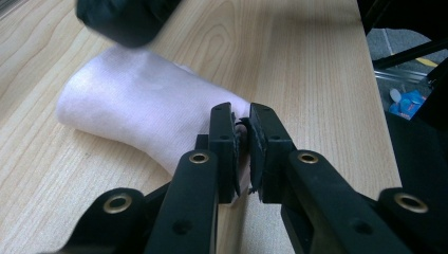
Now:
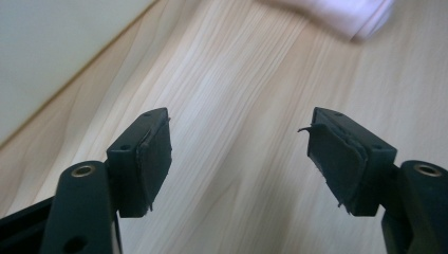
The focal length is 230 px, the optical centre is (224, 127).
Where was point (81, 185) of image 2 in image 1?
on the gripper
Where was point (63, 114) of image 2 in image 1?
out of view
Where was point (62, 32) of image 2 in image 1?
out of view
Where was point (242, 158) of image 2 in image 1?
out of view
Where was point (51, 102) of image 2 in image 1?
out of view
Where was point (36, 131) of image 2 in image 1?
out of view
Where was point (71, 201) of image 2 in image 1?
on the gripper
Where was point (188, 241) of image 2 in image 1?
out of view
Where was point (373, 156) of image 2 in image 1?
on the gripper
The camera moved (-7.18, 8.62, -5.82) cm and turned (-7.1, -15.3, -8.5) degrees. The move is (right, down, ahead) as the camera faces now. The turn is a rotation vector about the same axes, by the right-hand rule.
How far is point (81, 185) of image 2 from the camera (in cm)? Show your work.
Same point in image 1: it moves with the camera, so can't triangulate
Estimated depth ≈ 6.6 cm
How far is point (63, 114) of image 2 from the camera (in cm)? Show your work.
Same point in image 1: out of view, so can't triangulate
Estimated depth ≈ 16.0 cm
